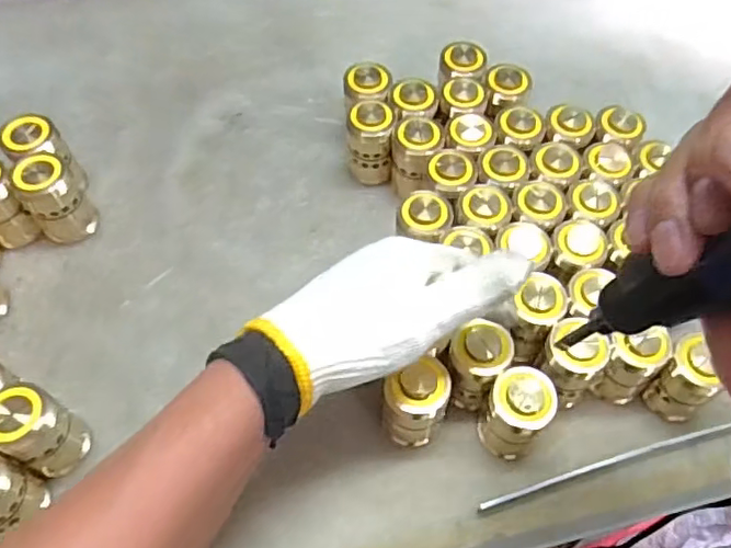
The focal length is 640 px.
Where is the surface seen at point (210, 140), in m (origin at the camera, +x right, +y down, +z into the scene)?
(-0.130, -0.112, 0.550)

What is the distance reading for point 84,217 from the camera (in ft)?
1.64

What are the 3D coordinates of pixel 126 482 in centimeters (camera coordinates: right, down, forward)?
(-9.9, 8.7, 27.5)

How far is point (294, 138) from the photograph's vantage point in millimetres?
553

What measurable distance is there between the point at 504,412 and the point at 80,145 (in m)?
0.41

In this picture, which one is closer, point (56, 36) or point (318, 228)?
point (318, 228)

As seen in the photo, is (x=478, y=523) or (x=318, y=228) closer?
(x=478, y=523)

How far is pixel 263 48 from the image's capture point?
598 millimetres

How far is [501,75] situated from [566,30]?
0.551ft

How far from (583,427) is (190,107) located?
41.6 cm

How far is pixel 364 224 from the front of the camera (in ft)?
1.70

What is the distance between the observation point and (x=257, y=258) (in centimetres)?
49.8

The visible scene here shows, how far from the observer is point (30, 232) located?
1.632ft

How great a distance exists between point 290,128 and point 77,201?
0.592 ft

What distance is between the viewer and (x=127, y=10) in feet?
2.05

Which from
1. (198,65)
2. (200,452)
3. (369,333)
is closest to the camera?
(200,452)

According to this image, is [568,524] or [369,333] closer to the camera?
[369,333]

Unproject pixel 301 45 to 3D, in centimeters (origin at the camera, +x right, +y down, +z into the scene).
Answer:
(-5.9, -21.3, 60.2)

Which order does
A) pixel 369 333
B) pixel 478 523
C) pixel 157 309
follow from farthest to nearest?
pixel 157 309 → pixel 478 523 → pixel 369 333

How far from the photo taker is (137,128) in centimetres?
55.7

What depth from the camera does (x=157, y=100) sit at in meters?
0.57

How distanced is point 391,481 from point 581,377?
0.14 metres

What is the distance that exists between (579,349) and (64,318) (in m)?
0.35
